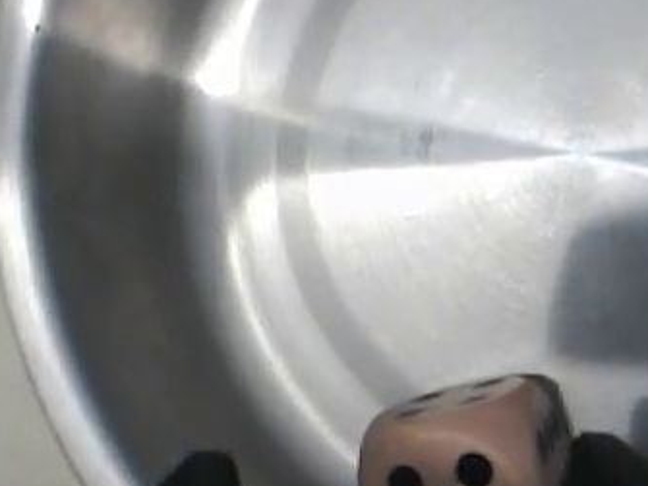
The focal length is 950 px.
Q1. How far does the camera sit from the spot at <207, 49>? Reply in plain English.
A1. The spot at <207, 49> sits about 183 millimeters away.

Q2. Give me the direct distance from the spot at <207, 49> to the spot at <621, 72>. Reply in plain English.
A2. It comes to 76 millimeters.

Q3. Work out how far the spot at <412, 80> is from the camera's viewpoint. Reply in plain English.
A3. Maybe 176 millimeters.

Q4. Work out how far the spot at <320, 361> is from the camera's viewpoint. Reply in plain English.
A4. Close to 179 millimeters.

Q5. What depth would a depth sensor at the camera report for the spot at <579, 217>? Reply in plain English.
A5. 165 millimeters from the camera.

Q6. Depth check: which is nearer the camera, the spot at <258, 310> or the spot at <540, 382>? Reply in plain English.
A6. Should be the spot at <540, 382>.

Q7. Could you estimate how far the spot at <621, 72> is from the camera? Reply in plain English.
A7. That's 163 millimeters.

